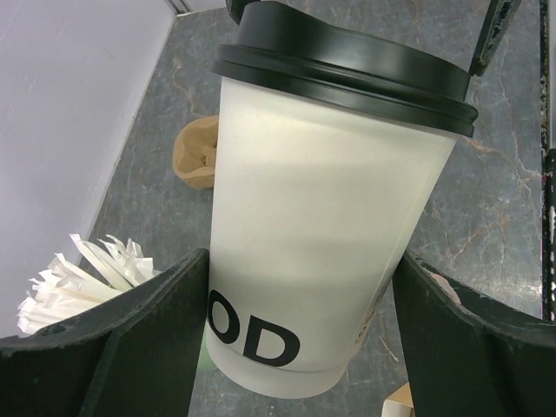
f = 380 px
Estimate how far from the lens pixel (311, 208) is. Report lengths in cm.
10.0
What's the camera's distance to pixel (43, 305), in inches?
14.6
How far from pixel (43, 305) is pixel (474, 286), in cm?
45.6
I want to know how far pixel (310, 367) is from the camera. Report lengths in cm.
12.6
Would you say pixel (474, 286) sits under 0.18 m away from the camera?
no
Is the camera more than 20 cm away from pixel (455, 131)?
no
